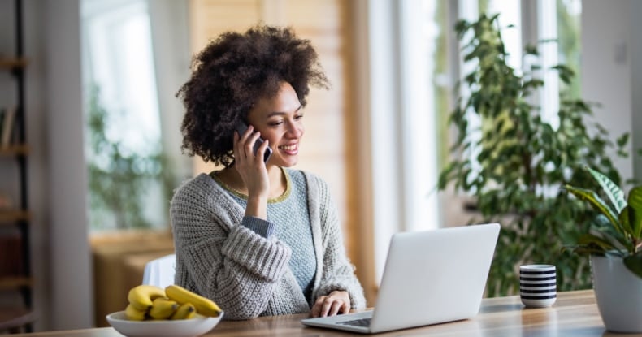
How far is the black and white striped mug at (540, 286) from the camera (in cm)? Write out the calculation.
Opposite edges: (538, 264), (538, 307)
True span: about 10.6 cm
Span in pixels = 307 - 264 = 43 px
Focal length: about 1490 px
Depth = focal length * true span / span in pixels = 1490 * 10.6 / 43 = 367.3 cm
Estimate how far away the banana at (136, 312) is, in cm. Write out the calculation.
Opposite edges: (124, 309), (146, 318)
True span: about 5.0 cm
Span in pixels = sqrt((146 - 124)^2 + (318 - 309)^2) = 24 px
Depth = focal length * true span / span in pixels = 1490 * 5.0 / 24 = 310.4 cm
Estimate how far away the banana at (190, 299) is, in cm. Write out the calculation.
Opposite edges: (164, 289), (220, 313)
True span: about 13.3 cm
Span in pixels = sqrt((220 - 164)^2 + (313 - 289)^2) = 61 px
Depth = focal length * true span / span in pixels = 1490 * 13.3 / 61 = 324.9 cm
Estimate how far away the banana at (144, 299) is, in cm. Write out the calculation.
Opposite edges: (127, 296), (166, 296)
True span: about 8.4 cm
Span in pixels = 166 - 127 = 39 px
Depth = focal length * true span / span in pixels = 1490 * 8.4 / 39 = 320.9 cm
